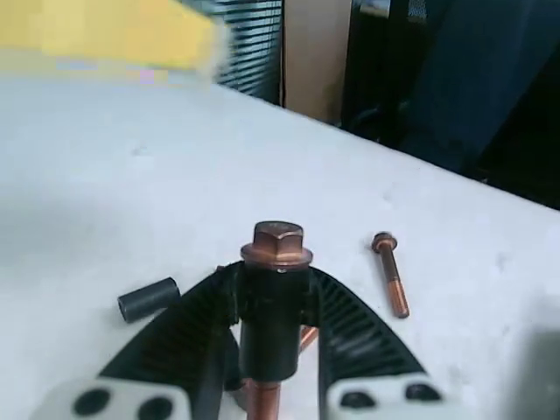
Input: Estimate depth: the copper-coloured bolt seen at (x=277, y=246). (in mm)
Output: 108 millimeters from the camera.
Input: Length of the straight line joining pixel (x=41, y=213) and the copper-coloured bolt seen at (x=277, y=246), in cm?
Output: 27.0 centimeters or so.
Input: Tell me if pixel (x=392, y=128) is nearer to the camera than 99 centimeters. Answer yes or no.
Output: Yes.
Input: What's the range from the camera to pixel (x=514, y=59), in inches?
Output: Estimated at 16.2 inches.
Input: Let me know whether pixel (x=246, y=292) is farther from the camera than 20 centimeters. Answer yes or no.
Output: No.
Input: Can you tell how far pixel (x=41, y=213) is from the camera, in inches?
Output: Pixel (x=41, y=213) sits about 11.9 inches away.
